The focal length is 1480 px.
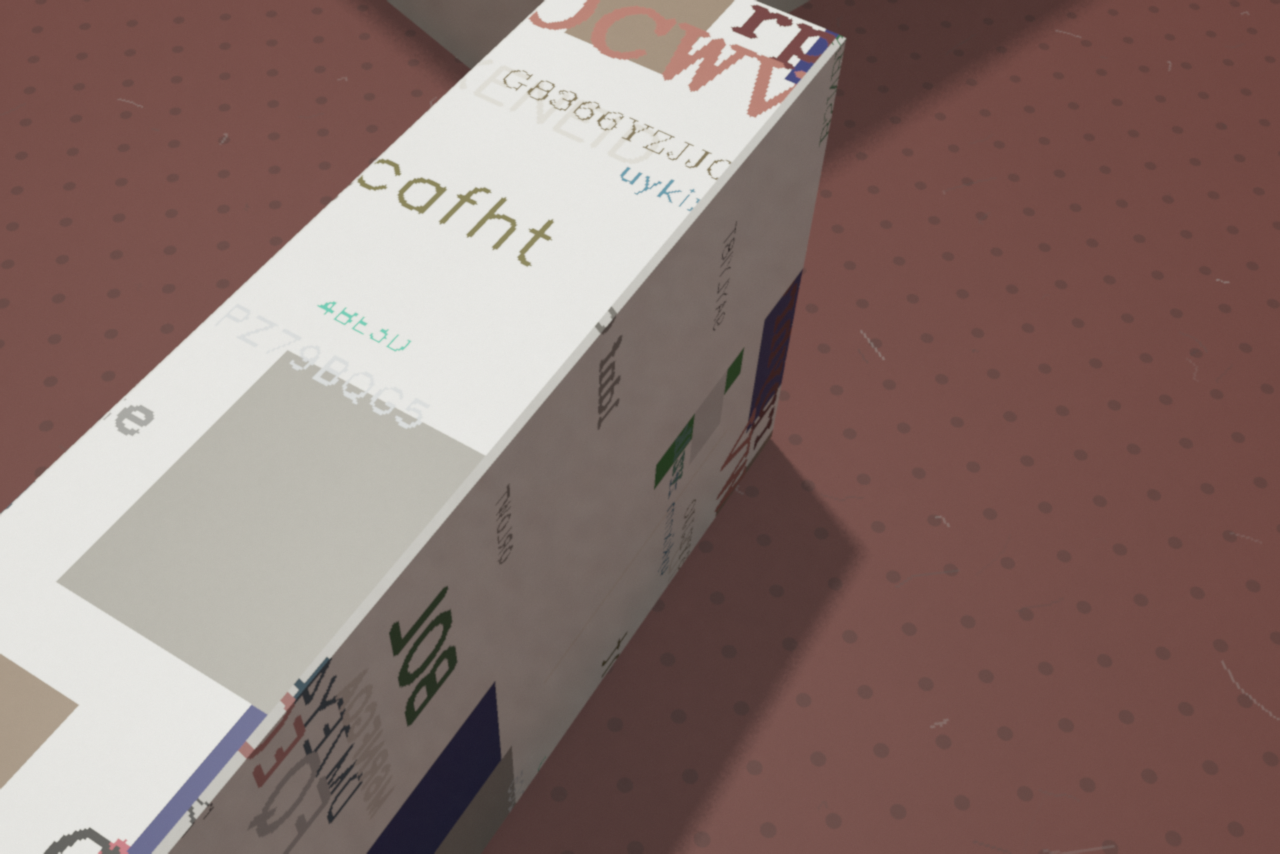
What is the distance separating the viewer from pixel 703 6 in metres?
0.200

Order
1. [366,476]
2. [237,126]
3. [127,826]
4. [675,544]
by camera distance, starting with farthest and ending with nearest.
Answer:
[237,126]
[675,544]
[366,476]
[127,826]

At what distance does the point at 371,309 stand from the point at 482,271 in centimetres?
1.3

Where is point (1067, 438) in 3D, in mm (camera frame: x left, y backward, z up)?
(-79, -274, -2)

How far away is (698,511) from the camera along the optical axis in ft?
0.806

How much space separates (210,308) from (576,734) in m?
0.113

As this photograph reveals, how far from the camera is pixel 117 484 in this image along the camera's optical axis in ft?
0.492

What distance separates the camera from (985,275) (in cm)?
29.7

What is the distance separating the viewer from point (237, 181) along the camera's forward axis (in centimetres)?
30.5

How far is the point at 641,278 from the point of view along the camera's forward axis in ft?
0.559

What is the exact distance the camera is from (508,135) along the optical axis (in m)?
0.183

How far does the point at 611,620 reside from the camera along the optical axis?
0.227m

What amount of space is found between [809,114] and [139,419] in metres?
0.097

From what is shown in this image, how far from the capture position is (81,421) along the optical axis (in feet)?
0.876

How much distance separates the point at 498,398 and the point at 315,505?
2.3 centimetres

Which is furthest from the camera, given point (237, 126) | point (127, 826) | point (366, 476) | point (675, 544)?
point (237, 126)

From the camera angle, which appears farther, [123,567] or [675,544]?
[675,544]

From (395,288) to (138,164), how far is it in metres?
0.164

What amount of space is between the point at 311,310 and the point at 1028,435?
0.154 m

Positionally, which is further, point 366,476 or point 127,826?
point 366,476

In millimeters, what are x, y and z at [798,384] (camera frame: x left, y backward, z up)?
(-30, -279, 8)

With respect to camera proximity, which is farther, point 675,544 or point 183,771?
point 675,544

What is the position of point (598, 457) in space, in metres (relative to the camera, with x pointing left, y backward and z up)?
(0.005, -0.185, -0.004)
